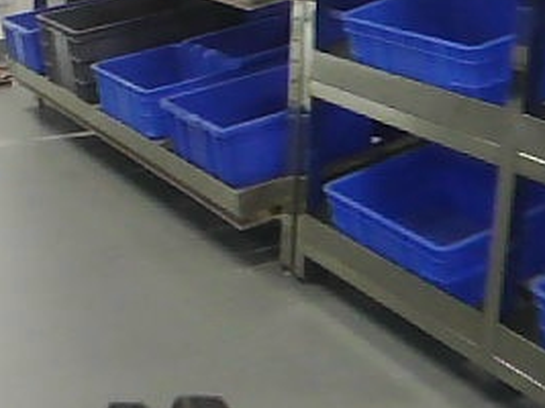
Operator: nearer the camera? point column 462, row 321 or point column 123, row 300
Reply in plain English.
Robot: Going with point column 462, row 321.
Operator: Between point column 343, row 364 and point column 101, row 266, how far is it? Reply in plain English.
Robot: Looks like 0.74 meters.
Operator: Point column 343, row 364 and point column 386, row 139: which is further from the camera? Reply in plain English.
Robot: Probably point column 386, row 139.
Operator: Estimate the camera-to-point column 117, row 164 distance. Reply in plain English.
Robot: Somewhere near 3.34 meters.
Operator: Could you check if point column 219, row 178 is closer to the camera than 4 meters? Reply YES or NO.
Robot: YES
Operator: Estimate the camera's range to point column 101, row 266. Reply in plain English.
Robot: Its depth is about 2.54 meters.
